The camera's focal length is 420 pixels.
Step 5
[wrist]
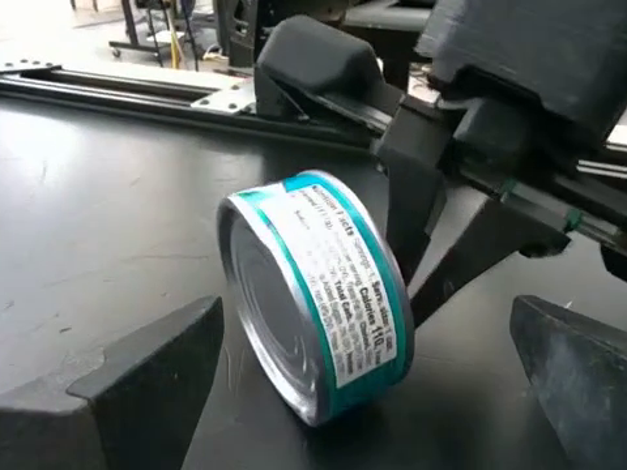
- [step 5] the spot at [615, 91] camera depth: 9.4 centimeters
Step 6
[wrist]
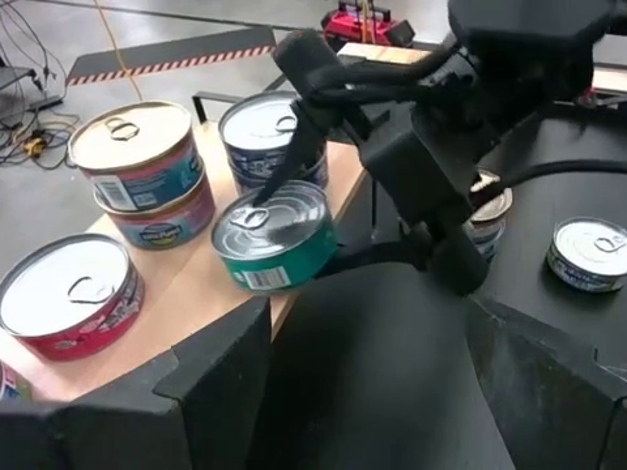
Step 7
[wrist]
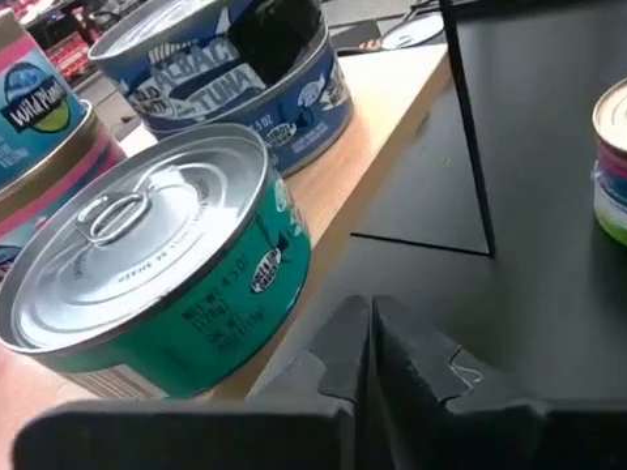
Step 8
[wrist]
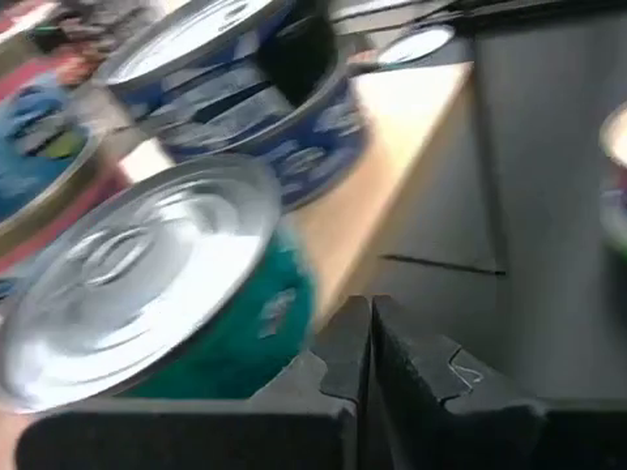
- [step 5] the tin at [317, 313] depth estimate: 11.5 centimeters
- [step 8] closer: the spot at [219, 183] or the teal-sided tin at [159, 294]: The teal-sided tin at [159, 294]
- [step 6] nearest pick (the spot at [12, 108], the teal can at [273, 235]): The teal can at [273, 235]
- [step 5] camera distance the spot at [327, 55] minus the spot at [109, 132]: -23.9 centimeters
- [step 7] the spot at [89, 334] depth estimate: 9.3 centimeters
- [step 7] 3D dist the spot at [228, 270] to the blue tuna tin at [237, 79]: 7.2 centimeters
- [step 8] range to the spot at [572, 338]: 22.7 centimeters
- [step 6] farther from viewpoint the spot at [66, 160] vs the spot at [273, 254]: The spot at [66, 160]
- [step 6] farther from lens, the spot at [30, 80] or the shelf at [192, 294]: The spot at [30, 80]
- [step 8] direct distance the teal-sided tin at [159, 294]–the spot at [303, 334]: 3.9 centimeters
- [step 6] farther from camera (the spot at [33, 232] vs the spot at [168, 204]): The spot at [33, 232]
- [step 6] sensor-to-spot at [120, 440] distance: 4.4 centimeters
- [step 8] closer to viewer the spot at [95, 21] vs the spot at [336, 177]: The spot at [336, 177]
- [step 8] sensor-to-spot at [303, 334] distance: 11.5 centimeters
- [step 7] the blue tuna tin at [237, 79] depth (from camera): 13.9 centimeters
